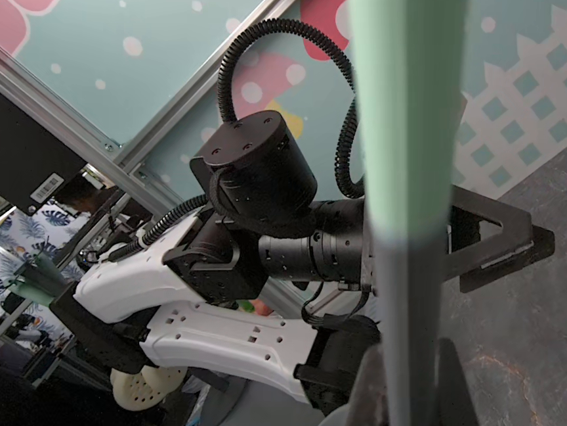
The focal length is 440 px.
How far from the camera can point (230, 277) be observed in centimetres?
36.5

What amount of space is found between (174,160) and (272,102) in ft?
0.635

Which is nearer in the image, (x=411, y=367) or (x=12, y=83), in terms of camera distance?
(x=411, y=367)

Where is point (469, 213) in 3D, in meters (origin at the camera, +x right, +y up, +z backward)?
(0.103, -0.002, -0.233)

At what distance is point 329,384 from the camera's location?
0.453 m

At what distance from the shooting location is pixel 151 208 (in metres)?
0.817

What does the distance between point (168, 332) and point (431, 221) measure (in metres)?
0.515

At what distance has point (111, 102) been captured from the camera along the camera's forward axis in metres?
0.766

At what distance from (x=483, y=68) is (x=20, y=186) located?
860mm

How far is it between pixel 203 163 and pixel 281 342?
24.1 cm

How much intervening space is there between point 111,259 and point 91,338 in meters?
0.079

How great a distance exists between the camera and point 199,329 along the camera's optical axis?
0.523 m

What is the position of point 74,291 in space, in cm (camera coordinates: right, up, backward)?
(-19.7, -6.6, -53.7)

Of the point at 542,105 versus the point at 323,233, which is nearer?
the point at 323,233

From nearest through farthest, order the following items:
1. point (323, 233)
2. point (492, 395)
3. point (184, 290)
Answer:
point (323, 233), point (184, 290), point (492, 395)

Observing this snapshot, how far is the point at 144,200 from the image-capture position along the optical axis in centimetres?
81.0

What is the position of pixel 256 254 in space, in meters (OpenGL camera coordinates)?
(-0.016, -0.027, -0.365)

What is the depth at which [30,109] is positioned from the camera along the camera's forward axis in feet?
2.566

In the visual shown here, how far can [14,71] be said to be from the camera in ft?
2.523

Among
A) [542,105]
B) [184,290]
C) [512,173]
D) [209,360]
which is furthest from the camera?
[512,173]

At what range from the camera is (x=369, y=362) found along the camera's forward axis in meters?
0.090

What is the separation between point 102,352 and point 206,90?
13.35 inches
